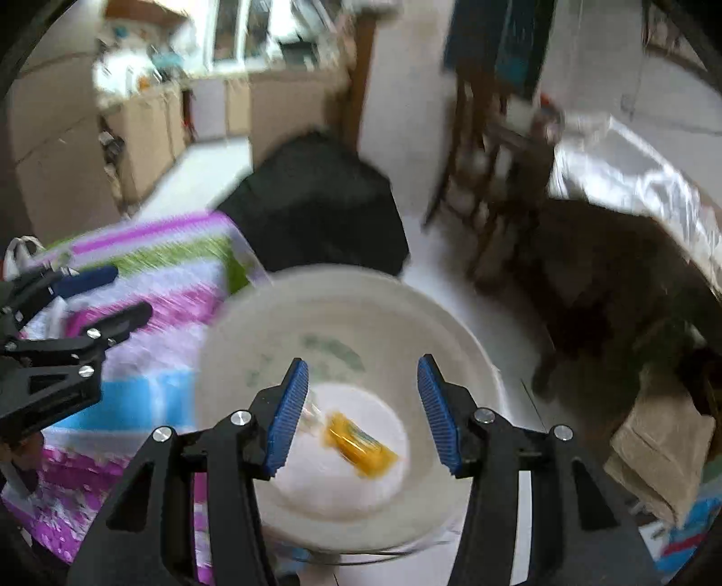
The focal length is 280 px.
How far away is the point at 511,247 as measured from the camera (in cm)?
150.3

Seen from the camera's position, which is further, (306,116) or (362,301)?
(306,116)

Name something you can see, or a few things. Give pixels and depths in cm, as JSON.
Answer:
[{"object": "white tile floor", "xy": [451, 252], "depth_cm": 138.5}, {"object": "black bag", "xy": [315, 208], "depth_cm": 99.4}, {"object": "yellow wrapper", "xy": [361, 443], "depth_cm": 33.0}, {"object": "bucket", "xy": [342, 315], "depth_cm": 31.8}, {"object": "pale crumpled scrap", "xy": [313, 413], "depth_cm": 36.3}]

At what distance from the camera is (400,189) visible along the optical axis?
4.971ft

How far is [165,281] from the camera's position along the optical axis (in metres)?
0.307

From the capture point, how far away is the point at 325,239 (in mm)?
1023

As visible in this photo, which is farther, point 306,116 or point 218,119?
point 218,119

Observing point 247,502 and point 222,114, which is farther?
point 222,114

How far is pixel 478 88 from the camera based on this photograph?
3.124 ft

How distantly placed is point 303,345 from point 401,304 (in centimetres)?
13.8

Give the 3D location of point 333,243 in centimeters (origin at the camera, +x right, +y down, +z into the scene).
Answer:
(-11.4, -20.6, 103.8)

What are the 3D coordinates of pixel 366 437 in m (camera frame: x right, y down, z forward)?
(0.003, 0.192, 0.344)

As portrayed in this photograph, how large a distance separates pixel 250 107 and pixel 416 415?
5.326 feet

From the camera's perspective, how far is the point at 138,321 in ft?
0.409

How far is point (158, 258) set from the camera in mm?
333

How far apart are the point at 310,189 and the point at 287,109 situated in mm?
706

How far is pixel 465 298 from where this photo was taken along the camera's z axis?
1.152 m

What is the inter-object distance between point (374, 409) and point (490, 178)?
4.188 feet
